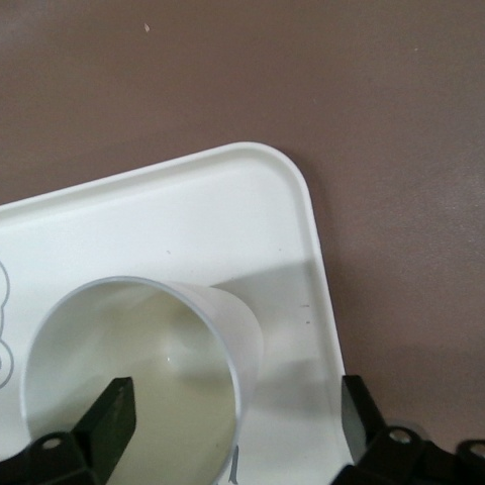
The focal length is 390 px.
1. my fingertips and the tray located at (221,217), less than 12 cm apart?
yes
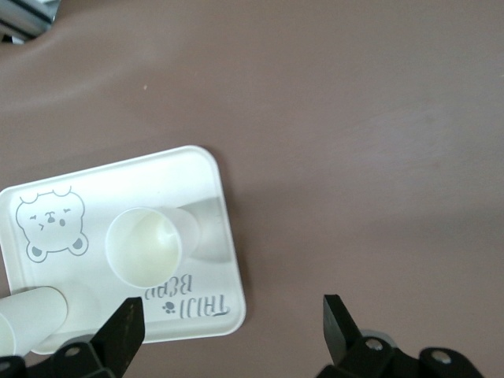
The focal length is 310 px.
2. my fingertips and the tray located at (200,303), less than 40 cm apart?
yes
